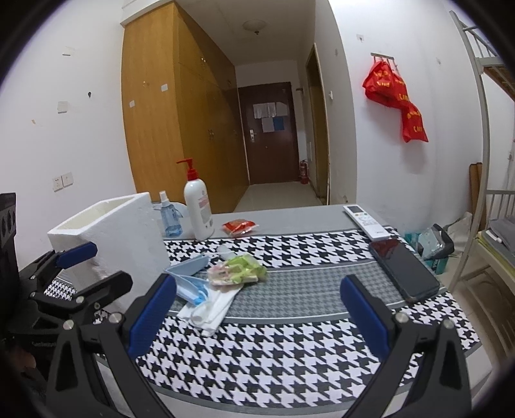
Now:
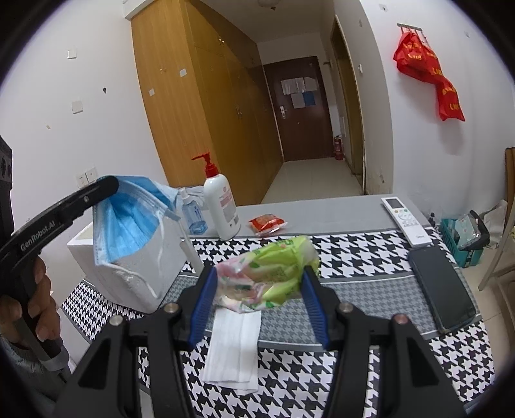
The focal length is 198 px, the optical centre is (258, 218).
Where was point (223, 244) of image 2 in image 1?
[199, 244]
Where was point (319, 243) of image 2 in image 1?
[288, 241]
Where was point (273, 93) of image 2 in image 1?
[245, 116]
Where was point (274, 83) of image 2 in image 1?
[247, 107]
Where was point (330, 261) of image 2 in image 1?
[298, 254]
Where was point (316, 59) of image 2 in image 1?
[290, 85]
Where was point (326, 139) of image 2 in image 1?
[292, 164]
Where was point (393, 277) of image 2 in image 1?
[357, 263]
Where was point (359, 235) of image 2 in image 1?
[323, 234]
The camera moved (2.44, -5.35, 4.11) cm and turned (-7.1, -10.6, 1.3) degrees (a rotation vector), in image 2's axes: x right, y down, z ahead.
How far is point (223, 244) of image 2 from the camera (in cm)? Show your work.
Match in image 1: (199, 244)
Lens distortion: small
Without the rotation = (199, 244) rotated by (7.1, 10.6, -1.3) degrees = (238, 220)
Disparity in y = 220 - 244 = -24 px
Pixels from centre = 220 - 218 = 2 px
Depth = (focal length * move down - pixels from centre * move ahead) / disparity = (198 * (-5.35) - 2 * 4.11) / (-24) = (-1059.3 - 8.22) / (-24) = -1067.52 / (-24) = 44.5 cm
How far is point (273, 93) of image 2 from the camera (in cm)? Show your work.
Match in image 1: (245, 116)
Lens distortion: too large to triangulate
Depth: about 319.5 cm
